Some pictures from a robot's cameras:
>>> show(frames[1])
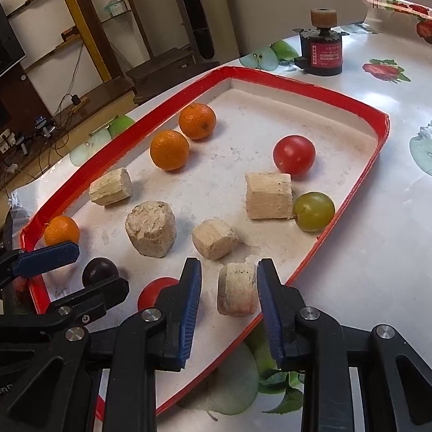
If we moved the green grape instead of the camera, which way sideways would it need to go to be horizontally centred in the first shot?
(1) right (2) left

2

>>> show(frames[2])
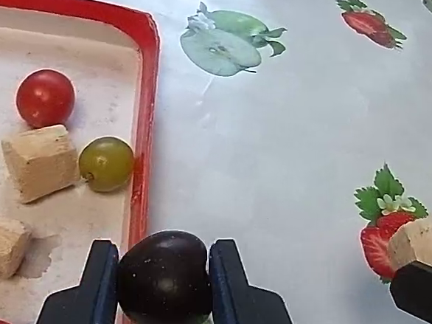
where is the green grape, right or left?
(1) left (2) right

1

